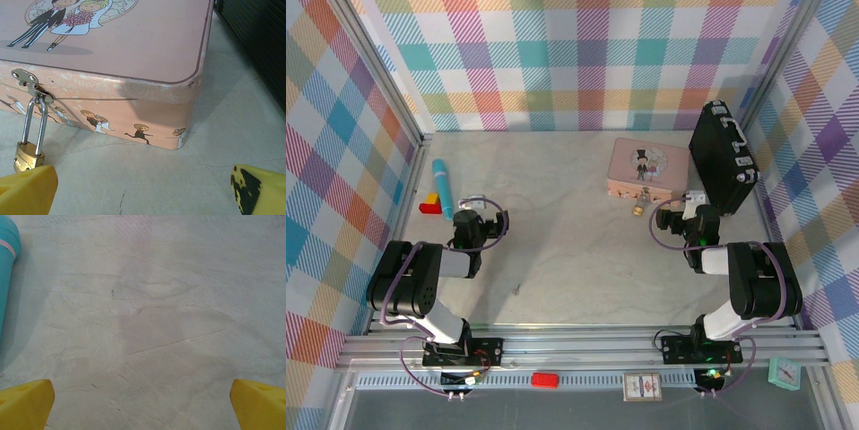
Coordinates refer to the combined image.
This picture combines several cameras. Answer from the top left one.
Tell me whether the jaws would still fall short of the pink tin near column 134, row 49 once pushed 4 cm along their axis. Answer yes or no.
yes
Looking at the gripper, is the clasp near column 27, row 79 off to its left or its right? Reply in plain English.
My answer: left.
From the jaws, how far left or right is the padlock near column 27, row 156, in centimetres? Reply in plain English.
9.9 cm to the left to line up with the padlock near column 27, row 156.
